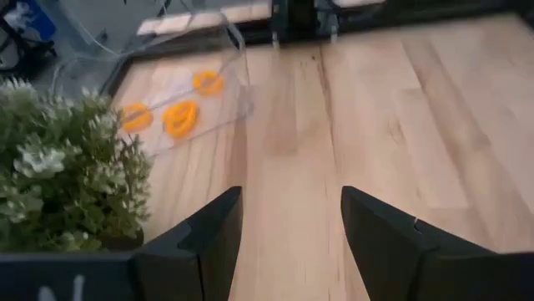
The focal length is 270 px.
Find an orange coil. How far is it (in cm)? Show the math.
Pixel: (209, 82)
Edge pixels: (193, 83), (224, 83)
Size in pixels = 224 − 193 = 31 px
Real size ≈ 5.5 cm
Depth = focal length × real size / size in pixels = 270 × 5.5 / 31 = 47.9 cm
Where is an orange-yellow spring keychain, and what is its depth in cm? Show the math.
Pixel: (180, 114)
Edge pixels: (165, 127), (197, 112)
Size in pixels = √((197 − 165)² + (127 − 112)²) = 35 px
Real size ≈ 5.5 cm
Depth = focal length × real size / size in pixels = 270 × 5.5 / 35 = 42.4 cm
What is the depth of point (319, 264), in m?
0.272
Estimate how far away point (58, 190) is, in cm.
18.3
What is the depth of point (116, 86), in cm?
51.8
